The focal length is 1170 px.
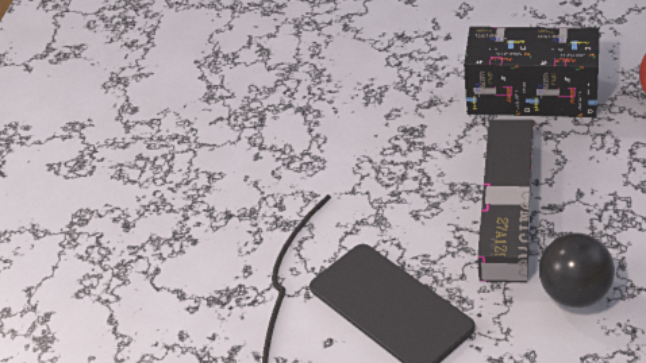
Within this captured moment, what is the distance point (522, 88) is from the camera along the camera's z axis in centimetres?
120.4

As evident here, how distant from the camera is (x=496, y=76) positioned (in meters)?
1.199

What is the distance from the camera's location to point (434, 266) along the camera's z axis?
3.611 feet

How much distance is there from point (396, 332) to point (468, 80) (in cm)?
30.5

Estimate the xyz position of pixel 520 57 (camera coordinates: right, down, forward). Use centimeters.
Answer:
(20.2, -12.7, 119.1)

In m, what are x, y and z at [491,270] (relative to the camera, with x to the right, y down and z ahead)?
(0.154, 0.081, 1.066)

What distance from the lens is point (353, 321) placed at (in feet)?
3.472

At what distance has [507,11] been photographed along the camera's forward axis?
136.1 cm

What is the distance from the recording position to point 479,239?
1.068 m

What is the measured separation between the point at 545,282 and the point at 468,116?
0.902ft

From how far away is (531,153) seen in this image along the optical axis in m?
1.149

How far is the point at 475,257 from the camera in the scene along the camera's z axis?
1102 millimetres

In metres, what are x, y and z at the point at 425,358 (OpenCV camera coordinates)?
(0.089, 0.154, 1.017)

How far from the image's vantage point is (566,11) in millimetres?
1347
